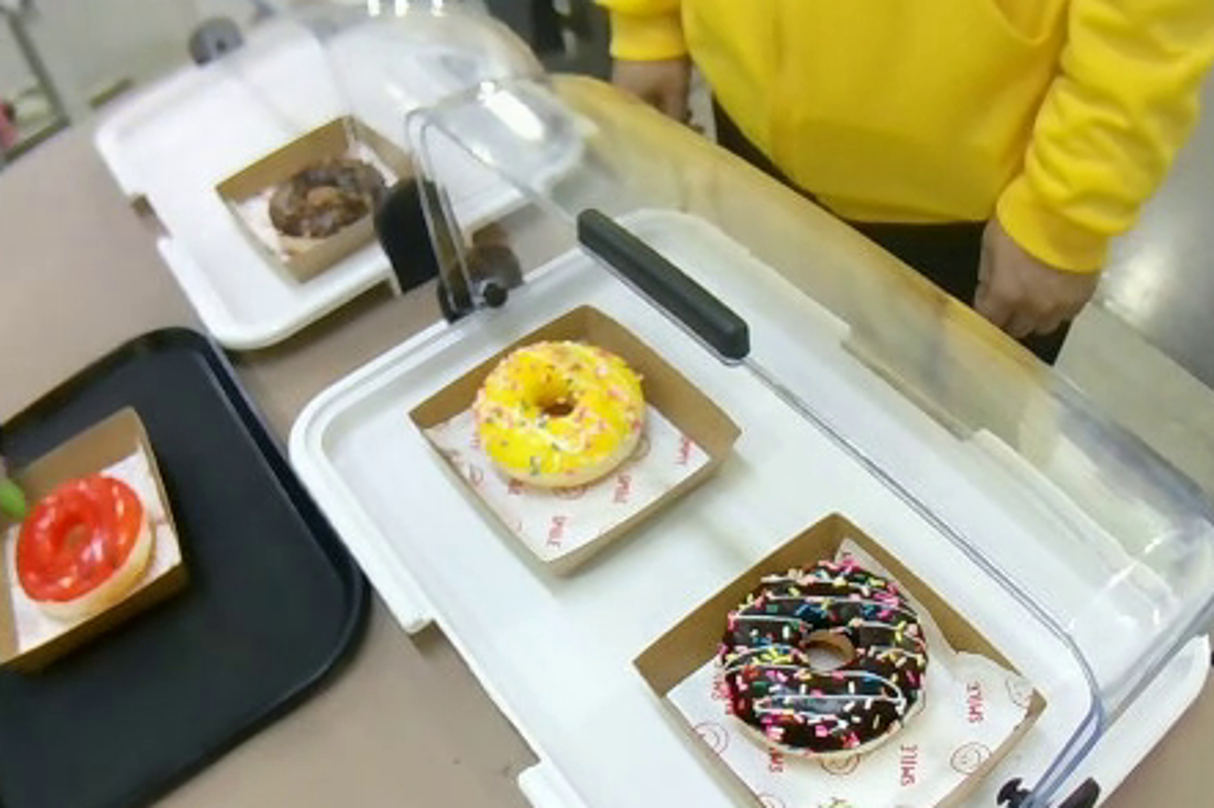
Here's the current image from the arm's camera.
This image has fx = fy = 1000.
The donut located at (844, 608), compared to the black tray located at (75, 746), appears on the right side in the image.
Considering only the image's vertical axis, the way the black tray located at (75, 746) lies from the donut is down.
